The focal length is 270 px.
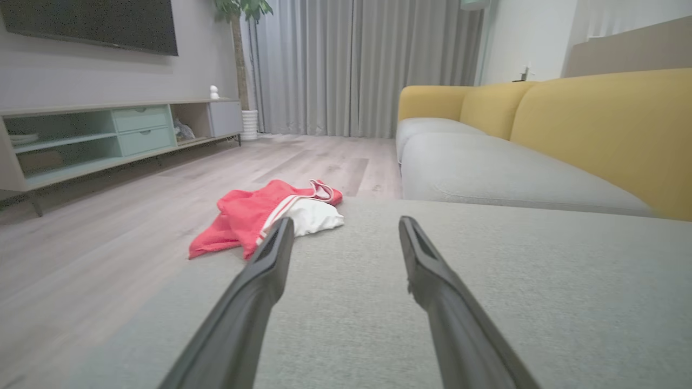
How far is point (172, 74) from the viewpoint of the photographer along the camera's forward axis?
7.731ft

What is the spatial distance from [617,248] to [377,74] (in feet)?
12.087

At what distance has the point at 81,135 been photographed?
1.483 meters

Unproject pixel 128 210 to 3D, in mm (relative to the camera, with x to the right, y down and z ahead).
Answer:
(-1142, 23, 1353)

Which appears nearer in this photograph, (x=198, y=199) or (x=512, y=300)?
(x=512, y=300)

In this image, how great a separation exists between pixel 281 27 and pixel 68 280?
3.755m

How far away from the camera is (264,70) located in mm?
3707

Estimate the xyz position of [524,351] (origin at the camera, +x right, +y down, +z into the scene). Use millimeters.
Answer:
(141, 115, 202)

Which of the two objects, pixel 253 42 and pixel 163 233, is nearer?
pixel 163 233

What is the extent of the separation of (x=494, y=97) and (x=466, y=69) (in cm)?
191.5

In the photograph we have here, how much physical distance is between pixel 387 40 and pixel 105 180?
3.361 metres

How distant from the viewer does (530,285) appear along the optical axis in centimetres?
26.5

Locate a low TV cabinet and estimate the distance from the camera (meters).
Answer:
(107, 135), 1.559 meters

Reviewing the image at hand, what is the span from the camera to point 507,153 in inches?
38.88

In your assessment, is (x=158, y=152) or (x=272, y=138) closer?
(x=158, y=152)

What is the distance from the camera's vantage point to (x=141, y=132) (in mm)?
1763

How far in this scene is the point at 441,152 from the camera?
40.39 inches

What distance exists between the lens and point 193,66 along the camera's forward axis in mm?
2603
